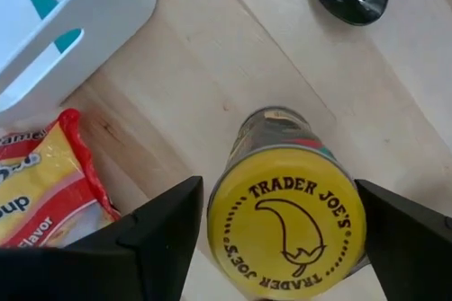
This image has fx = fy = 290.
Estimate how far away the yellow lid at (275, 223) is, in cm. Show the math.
Physical size ≈ 4.5 cm
Opposite edges: (208, 223), (365, 223)
Size in pixels = 365 − 208 = 157 px
Distance from the camera = focal length × physical size / size in pixels = 290 × 4.5 / 157 = 8.3 cm
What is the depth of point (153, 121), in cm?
19.0
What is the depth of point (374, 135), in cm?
18.5
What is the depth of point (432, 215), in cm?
7.4
